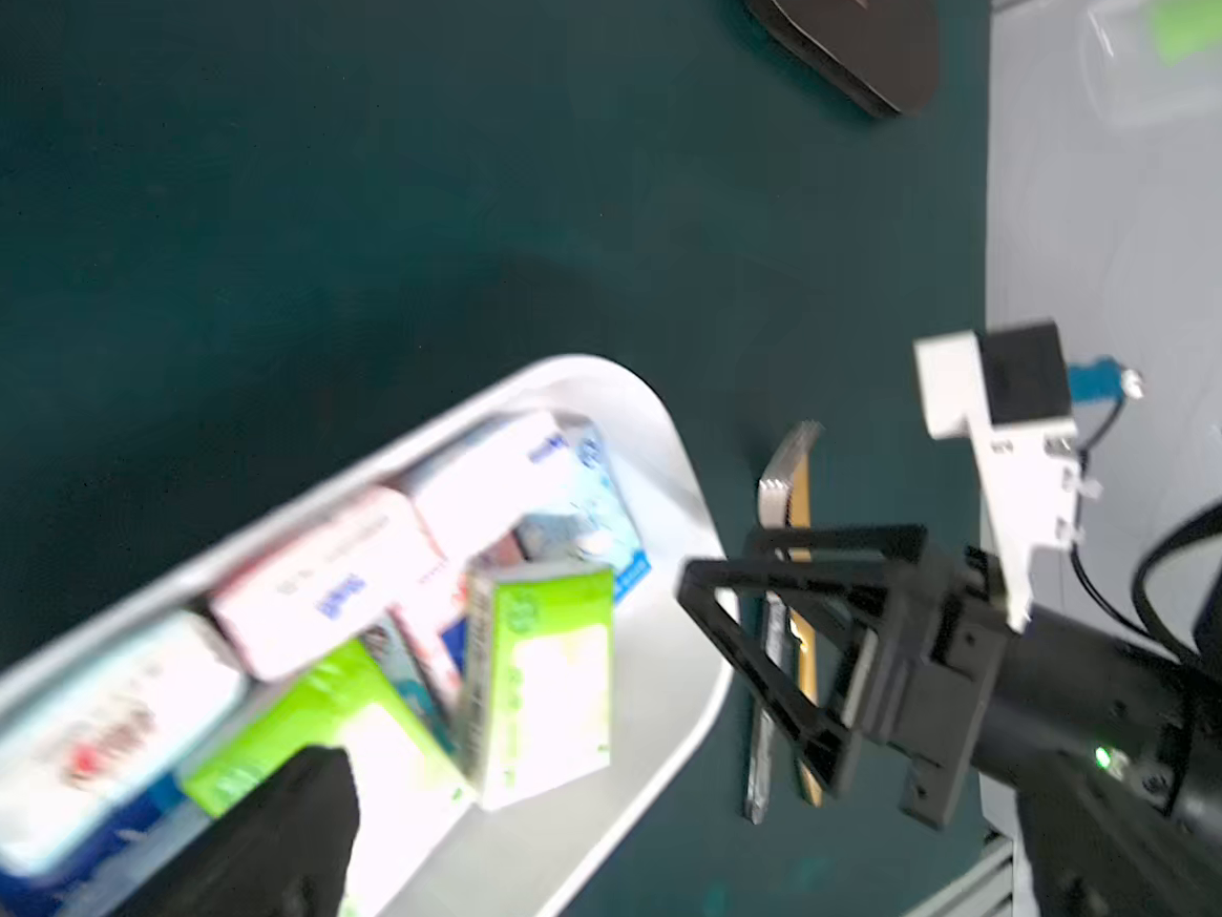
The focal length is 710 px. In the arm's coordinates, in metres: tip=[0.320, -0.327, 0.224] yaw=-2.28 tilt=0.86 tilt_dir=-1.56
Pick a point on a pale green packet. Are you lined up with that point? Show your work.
Pale green packet: at (340, 708)
Spot straight below the gripper: (367, 609)
Error right in the picture ~ -0.004 m
Error up in the picture ~ -0.027 m
Picture right, in the arm's axes = (cos(yaw), sin(yaw)) = (cos(-2.28), sin(-2.28)) = (-0.651, -0.759)
Picture up, in the arm's axes = (-sin(yaw), cos(yaw)) = (0.759, -0.651)
Move = error right * picture right + error up * picture up = -0.004 * (-0.651, -0.759) + (-0.027) * (0.759, -0.651) = (-0.018, 0.021) m
Target = tip + move = (0.320, -0.327) + (-0.018, 0.021) = (0.302, -0.306) m
Distance to move = sqrt((-0.018)**2 + 0.021**2) = 0.028 m
Lined up (within 0.02 m)? 0.028 >= 0.02, so no
